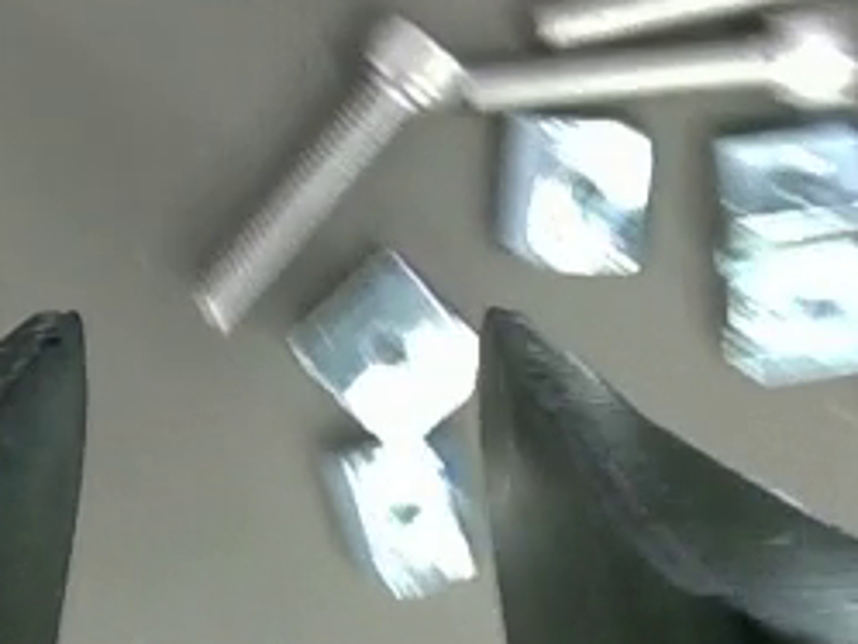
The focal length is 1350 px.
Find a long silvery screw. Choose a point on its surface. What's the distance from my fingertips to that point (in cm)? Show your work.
Where the fingertips would meet: pixel (277, 348), depth ≈ 14.9 cm
Long silvery screw: pixel (415, 77), depth ≈ 17.9 cm
Ahead = object depth - fingertip depth = 17.9 - 14.9 = 3.0 cm
Right of the fingertips ≈ 1.8 cm
Down from the fingertips ≈ -3.2 cm
Total distance = √(ahead² + right² + down²) = √(3.0² + 1.8² + (-3.2)²) = 4.7 cm
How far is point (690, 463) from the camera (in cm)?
9.9
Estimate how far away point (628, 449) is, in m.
0.102
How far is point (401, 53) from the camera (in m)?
0.179
